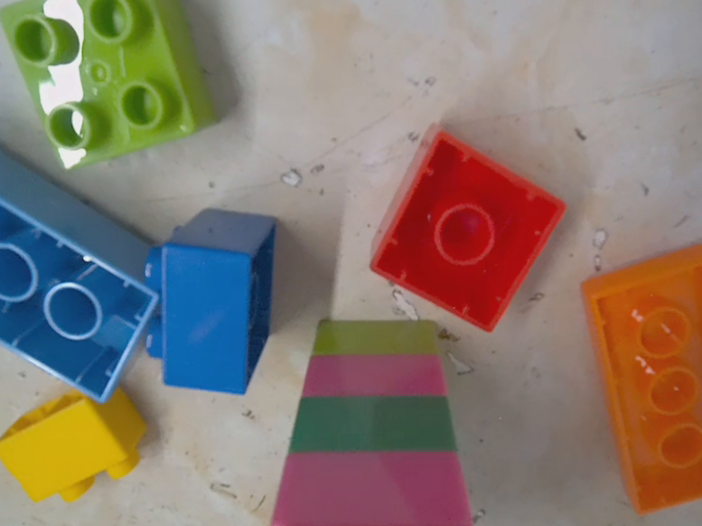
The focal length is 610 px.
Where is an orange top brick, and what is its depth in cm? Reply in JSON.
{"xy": [657, 304], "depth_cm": 15.0}
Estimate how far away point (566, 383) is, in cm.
17.1
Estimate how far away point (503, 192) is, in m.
0.137
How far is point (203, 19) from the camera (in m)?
0.143
